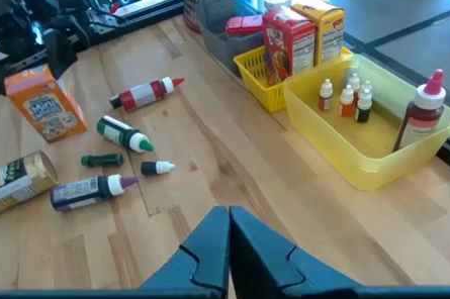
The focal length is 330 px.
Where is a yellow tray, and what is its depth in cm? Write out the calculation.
Pixel: (371, 134)
Edge pixels: (320, 66), (421, 166)
Size in the image = √((421 − 320)² + (166 − 66)²) = 142 px
Actual size ≈ 18.9 cm
Depth = focal length × actual size / size in the image = 330 × 18.9 / 142 = 43.9 cm
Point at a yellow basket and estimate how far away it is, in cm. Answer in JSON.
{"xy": [250, 62], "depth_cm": 54.3}
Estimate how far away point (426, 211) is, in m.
0.358
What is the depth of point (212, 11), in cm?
67.6
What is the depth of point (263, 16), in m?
0.482
